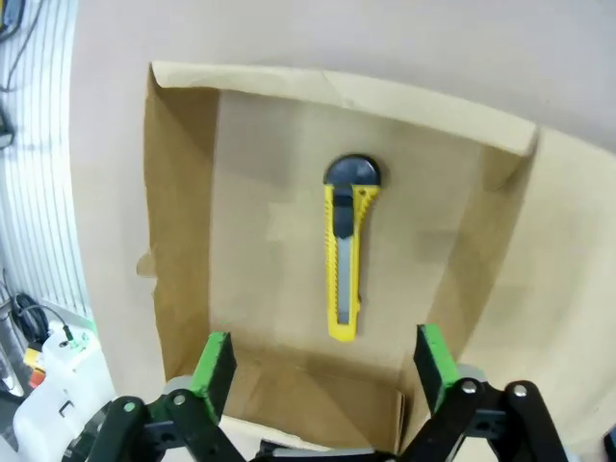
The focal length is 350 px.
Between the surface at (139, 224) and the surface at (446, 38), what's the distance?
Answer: Somewhere around 28.0 centimetres.
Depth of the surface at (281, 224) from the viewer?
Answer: Approximately 25.1 centimetres.
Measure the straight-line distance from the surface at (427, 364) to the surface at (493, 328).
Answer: They're about 5.8 centimetres apart.
